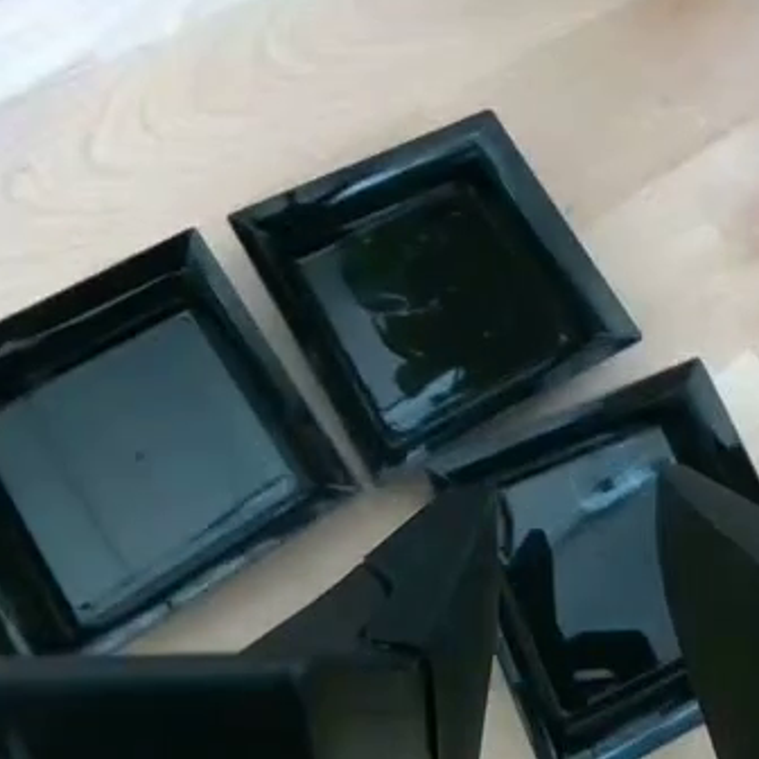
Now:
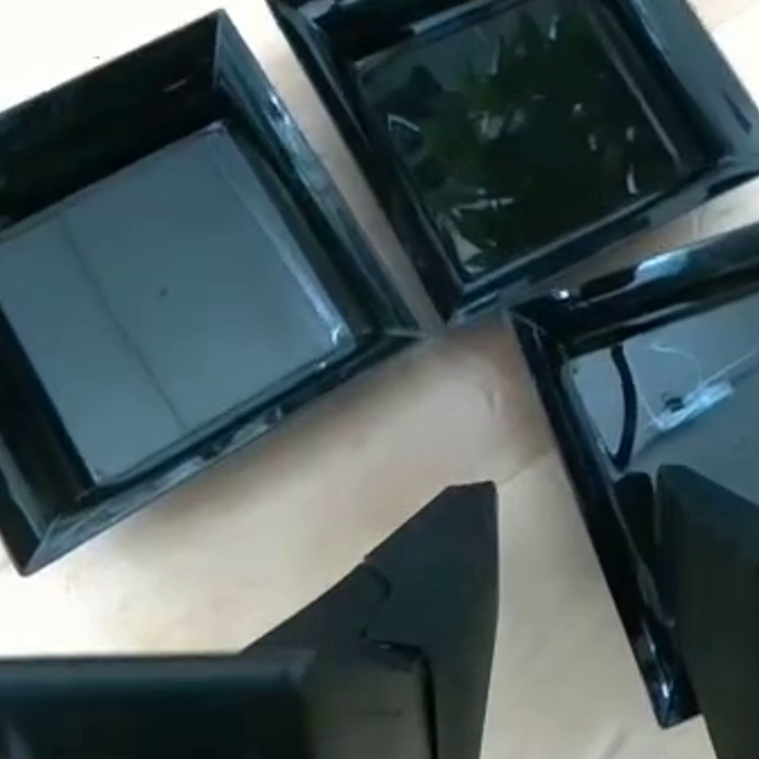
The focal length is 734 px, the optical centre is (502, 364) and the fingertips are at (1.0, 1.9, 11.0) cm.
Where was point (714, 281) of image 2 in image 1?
[594, 429]
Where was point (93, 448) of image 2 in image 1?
[73, 593]
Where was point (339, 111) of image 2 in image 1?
[283, 300]
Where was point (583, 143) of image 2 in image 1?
[486, 320]
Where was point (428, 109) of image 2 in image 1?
[359, 294]
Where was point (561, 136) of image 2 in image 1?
[468, 315]
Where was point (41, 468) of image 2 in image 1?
[31, 608]
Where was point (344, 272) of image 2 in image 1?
[291, 435]
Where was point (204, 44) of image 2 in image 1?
[178, 253]
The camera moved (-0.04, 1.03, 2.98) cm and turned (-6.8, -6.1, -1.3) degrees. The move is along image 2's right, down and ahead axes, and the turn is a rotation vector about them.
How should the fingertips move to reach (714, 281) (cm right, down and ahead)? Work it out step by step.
In image 1: (594, 429)
Lens distortion: small
Corrected for the turn = (594, 429) rotated by (6.8, 6.1, 1.3) degrees = (674, 345)
Parallax in y = 345 − 281 = 64 px
Pixels from centre = 345 − 364 = -19 px
Depth = (focal length × move down − pixels from centre × move ahead) ÷ parallax = (734 × 1.03 − (-19) × 2.98) ÷ 64 = (756.02 − (-56.62)) ÷ 64 = 812.64 ÷ 64 = 12.7 cm
Right of the camera = (x − centre x) × depth ÷ focal length = (714 − 502) × 12.7 ÷ 734 = 3.7 cm
Down from the camera = (y − centre y) × depth ÷ focal length = (281 − 364) × 12.7 ÷ 734 = -1.4 cm
From the fingertips = (right, down, depth) − fingertips = (3.7, -1.4, 12.7) − (1.0, 1.9, 11.0) = (2.7, -3.3, 1.7) cm
If I closed now, would that point be between the fingertips? no
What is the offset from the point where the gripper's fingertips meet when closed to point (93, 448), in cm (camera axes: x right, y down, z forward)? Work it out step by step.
In image 1: (73, 593)
Lens distortion: small
Corrected for the turn = (73, 593) rotated by (6.8, 6.1, 1.3) degrees = (178, 483)
Parallax in x = 178 − 93 = 85 px
Pixels from centre = 178 − 502 = -324 px
Depth = (focal length × move right − pixels from centre × move ahead) ÷ parallax = (734 × (-0.04) − (-324) × 2.98) ÷ 85 = (-29.36 − (-965.52)) ÷ 85 = 936.16 ÷ 85 = 11.0 cm
Right of the camera = (x − centre x) × depth ÷ focal length = (93 − 502) × 11.0 ÷ 734 = -6.1 cm
Down from the camera = (y − centre y) × depth ÷ focal length = (448 − 364) × 11.0 ÷ 734 = 1.3 cm
From the fingertips = (right, down, depth) − fingertips = (-6.1, 1.3, 11.0) − (1.0, 1.9, 11.0) = (-7.1, -0.6, 0.0) cm
If I closed now, would that point be between the fingertips? no
